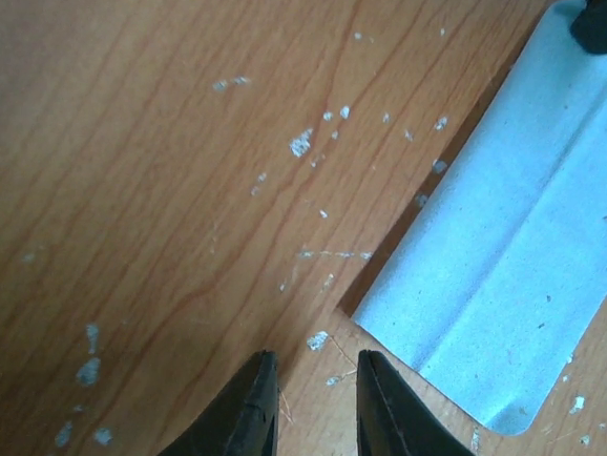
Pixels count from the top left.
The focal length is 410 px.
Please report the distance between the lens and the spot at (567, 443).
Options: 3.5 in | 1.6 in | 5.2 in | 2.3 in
5.2 in
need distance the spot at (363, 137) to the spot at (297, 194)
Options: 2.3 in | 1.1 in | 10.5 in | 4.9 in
1.1 in
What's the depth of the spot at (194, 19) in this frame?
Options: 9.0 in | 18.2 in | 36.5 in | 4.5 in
4.5 in
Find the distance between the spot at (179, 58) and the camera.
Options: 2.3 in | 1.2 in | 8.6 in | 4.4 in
4.4 in
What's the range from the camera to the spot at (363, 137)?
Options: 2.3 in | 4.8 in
4.8 in
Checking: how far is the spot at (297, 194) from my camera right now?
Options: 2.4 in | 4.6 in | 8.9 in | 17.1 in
4.6 in
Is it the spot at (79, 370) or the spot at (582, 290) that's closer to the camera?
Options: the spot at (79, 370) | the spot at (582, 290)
the spot at (79, 370)
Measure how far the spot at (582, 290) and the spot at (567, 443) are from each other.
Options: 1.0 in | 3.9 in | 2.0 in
2.0 in
